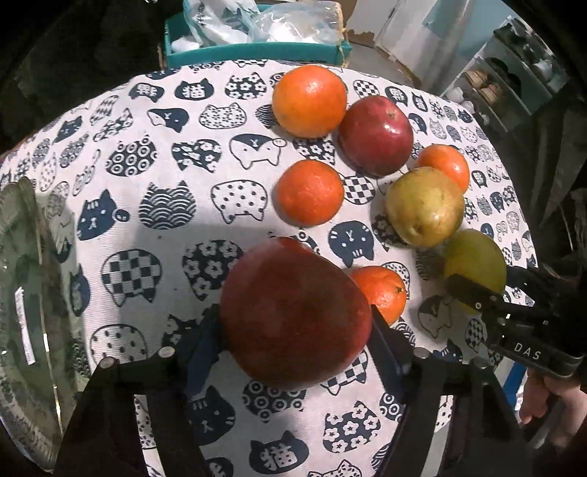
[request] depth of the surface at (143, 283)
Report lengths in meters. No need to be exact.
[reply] 0.11 meters
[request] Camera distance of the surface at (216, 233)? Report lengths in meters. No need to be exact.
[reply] 0.14 meters
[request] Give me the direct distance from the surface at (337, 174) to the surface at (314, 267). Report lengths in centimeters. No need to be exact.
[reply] 8 centimeters
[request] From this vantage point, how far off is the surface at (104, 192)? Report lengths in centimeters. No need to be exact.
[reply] 11 centimeters
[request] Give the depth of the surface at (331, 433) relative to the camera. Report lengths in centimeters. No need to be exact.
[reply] 11 centimeters
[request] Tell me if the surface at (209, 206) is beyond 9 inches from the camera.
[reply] No
